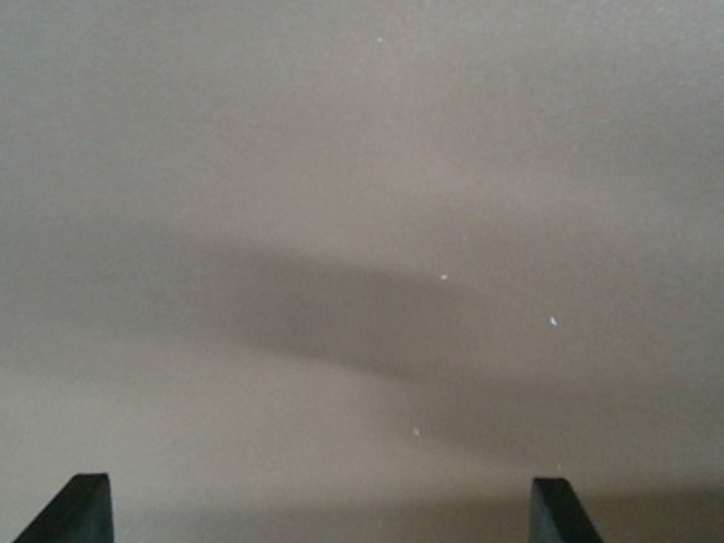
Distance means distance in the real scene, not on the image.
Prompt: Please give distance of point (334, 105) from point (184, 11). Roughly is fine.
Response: 5 cm

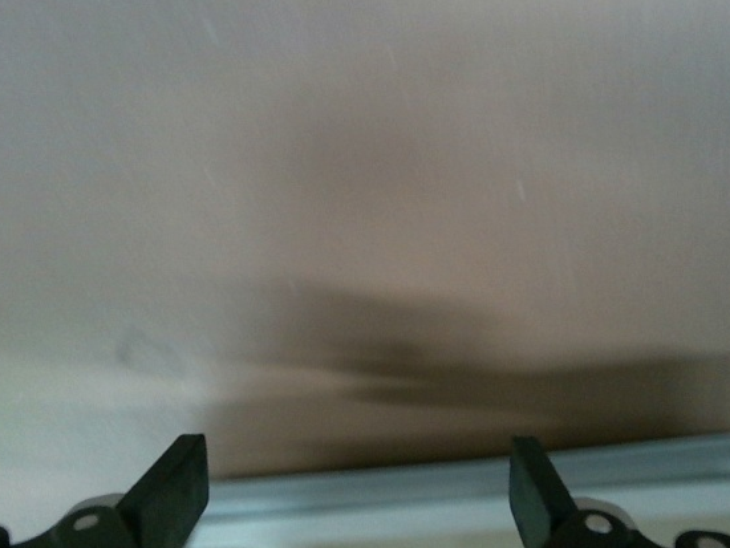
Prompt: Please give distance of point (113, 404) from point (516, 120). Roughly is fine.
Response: 19 cm

